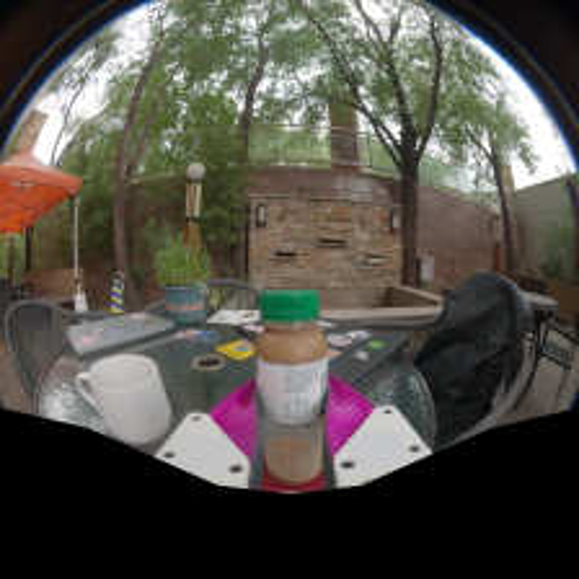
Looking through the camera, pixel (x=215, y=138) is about 265.5 centimetres away.
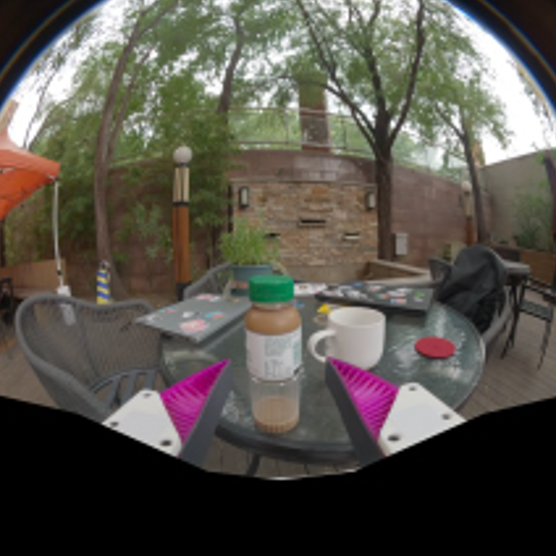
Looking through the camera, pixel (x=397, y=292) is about 70.8 centimetres away.
